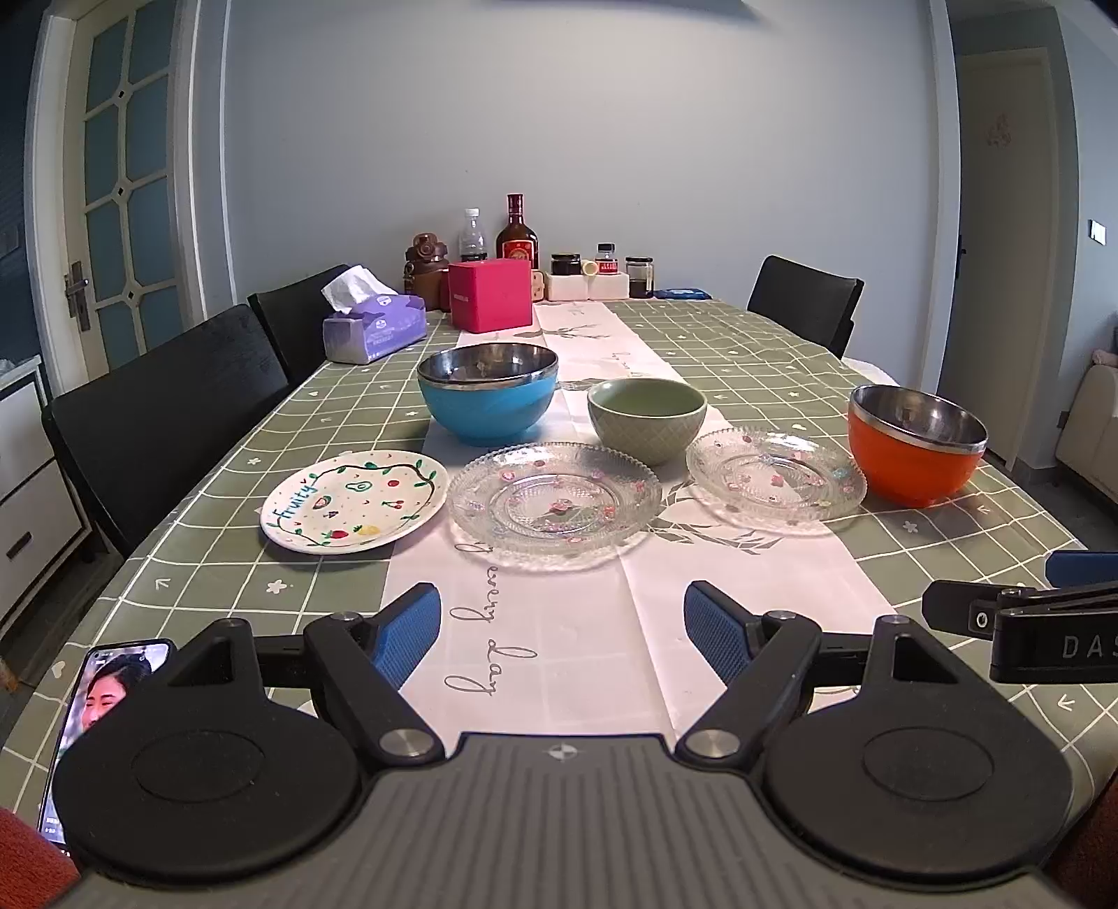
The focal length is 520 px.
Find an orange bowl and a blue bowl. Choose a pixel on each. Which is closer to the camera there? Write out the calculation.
Orange bowl: at (916, 442), depth ≈ 31.3 cm
Blue bowl: at (488, 403), depth ≈ 42.4 cm
Comparison: 31.3 < 42.4
Closer: orange bowl
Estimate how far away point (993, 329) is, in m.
1.945
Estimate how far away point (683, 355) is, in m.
0.736
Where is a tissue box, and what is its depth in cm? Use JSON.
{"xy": [374, 334], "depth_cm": 73.7}
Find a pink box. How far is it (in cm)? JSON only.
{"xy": [490, 294], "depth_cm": 86.6}
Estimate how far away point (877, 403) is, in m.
0.404
